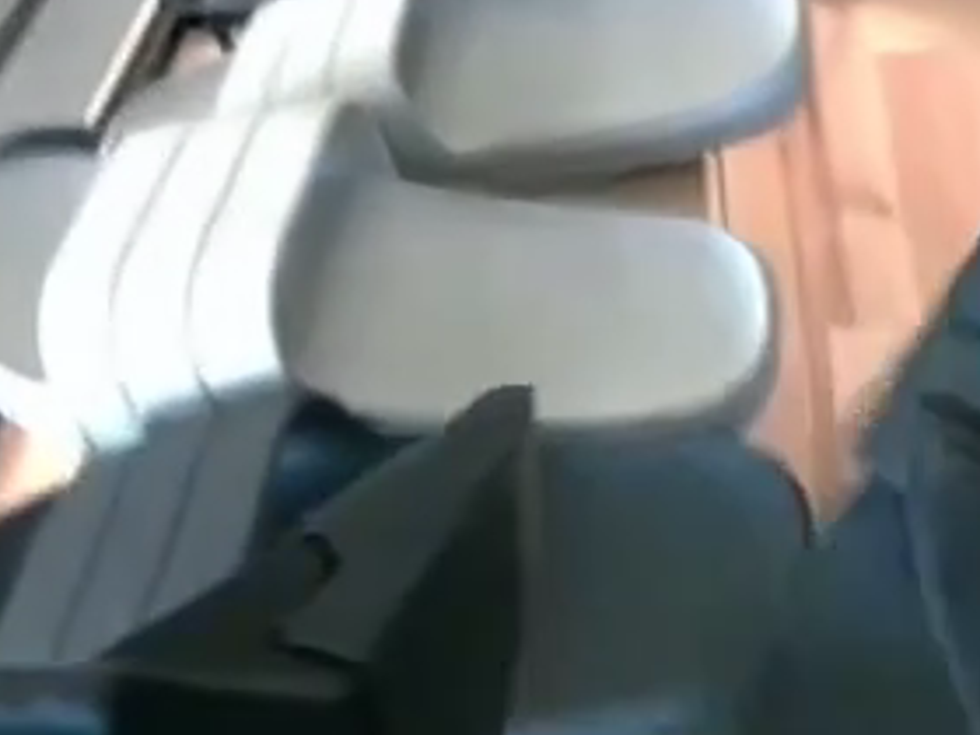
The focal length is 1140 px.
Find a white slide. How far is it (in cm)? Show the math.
Pixel: (561, 82)
Endpoints: (236, 42), (801, 90)
Size in pixels = √((801 - 236)² + (90 - 42)²) = 567 px
True size ≈ 20.4 cm
Depth = focal length · true size / size in pixels = 1140 · 20.4 / 567 = 41.0 cm
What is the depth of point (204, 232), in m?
0.32
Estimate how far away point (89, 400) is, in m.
0.30
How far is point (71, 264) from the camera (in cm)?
32.0
